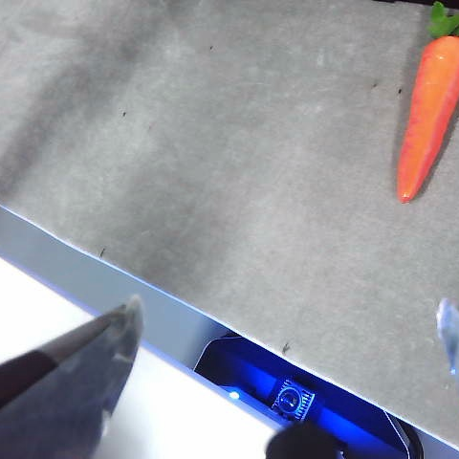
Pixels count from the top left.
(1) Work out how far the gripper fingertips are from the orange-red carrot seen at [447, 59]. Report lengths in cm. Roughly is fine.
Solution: I estimate 29 cm.
